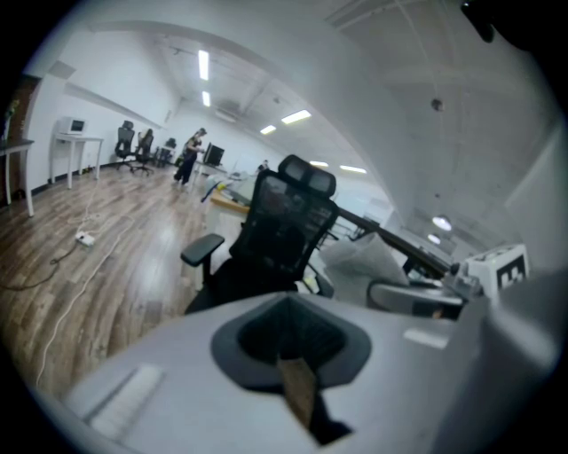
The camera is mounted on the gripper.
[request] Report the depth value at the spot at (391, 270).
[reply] approximately 12.3 centimeters
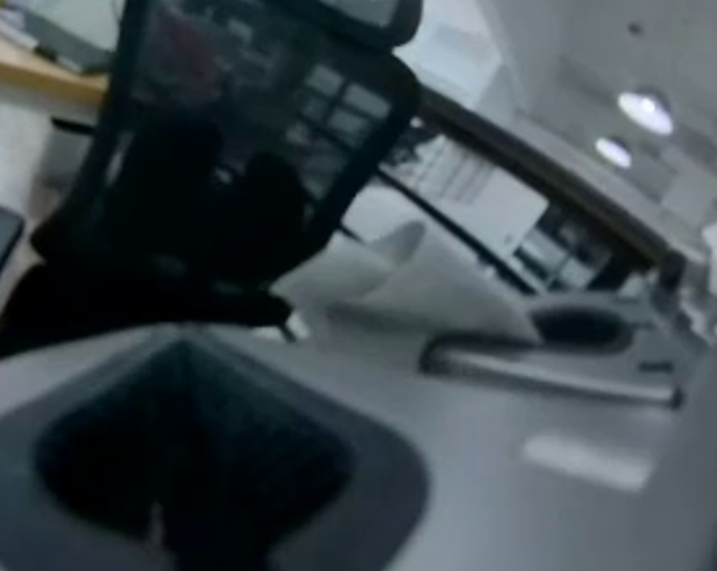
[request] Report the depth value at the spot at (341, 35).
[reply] approximately 54.4 centimeters
